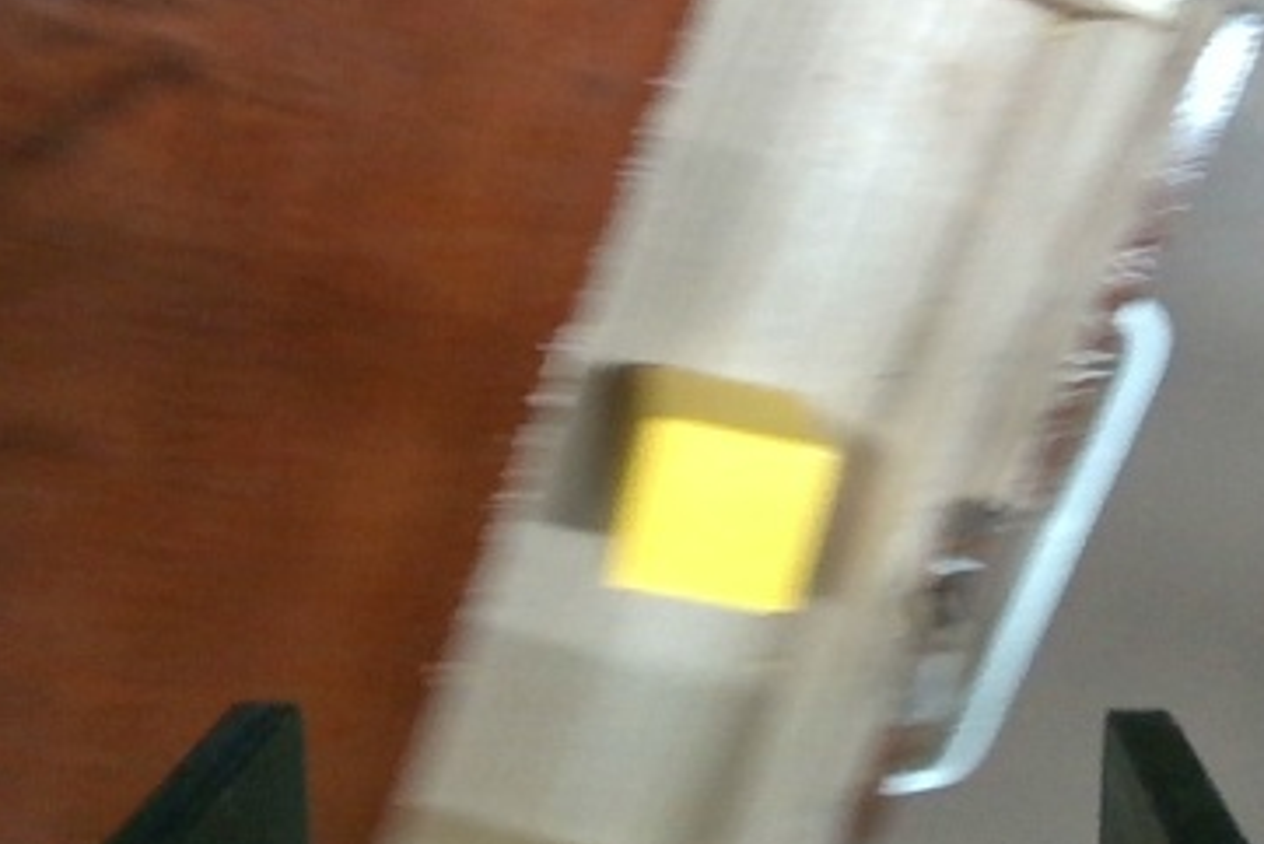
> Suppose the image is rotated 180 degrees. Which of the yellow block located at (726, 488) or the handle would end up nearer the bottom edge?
The yellow block.
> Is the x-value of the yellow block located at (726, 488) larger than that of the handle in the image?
No.
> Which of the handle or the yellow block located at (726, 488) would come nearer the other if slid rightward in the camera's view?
The yellow block.
